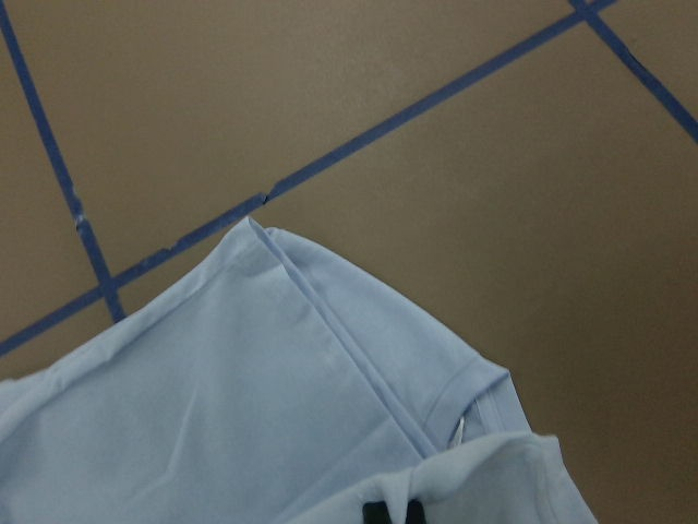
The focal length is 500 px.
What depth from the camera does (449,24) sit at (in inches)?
14.95

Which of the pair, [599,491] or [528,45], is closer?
[599,491]

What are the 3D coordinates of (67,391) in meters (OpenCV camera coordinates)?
(-0.189, 0.087, 0.335)

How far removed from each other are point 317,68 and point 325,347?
0.697 ft

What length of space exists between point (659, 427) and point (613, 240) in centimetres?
11.2

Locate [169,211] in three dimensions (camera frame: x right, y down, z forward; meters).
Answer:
(-0.132, -0.036, 0.368)

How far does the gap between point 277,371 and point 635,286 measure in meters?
0.23

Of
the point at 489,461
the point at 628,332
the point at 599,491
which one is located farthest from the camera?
the point at 628,332

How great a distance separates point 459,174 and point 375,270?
3.46 inches

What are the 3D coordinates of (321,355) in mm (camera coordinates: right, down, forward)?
(-19, 60, 321)

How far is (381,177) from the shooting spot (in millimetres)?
352

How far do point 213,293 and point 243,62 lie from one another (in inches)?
7.33

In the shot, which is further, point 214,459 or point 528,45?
point 528,45

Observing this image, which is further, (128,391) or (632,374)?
(128,391)

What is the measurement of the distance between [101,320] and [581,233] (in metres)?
0.33

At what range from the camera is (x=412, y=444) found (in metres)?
0.30

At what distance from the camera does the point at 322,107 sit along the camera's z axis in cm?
37.5

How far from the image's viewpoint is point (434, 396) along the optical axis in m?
0.30

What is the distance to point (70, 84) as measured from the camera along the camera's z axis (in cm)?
41.5

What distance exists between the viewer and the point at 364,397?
1.016 feet

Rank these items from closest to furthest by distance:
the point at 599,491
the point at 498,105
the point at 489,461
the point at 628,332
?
1. the point at 489,461
2. the point at 599,491
3. the point at 628,332
4. the point at 498,105

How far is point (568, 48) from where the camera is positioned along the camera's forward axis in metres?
0.36

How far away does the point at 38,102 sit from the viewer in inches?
16.33
